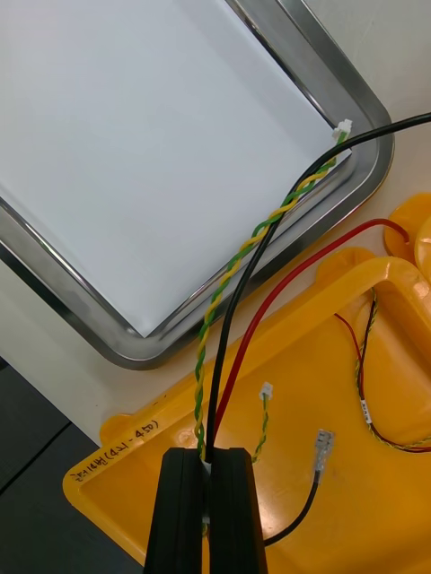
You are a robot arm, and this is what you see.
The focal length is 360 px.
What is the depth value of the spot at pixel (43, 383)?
The depth is 0.329 metres.

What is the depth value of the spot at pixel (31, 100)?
The depth is 0.251 metres.

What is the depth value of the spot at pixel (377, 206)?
The depth is 0.256 metres.

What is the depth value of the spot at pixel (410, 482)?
The depth is 0.324 metres.

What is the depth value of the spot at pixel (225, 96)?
The depth is 0.240 metres.

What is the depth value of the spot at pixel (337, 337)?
The depth is 0.287 metres.

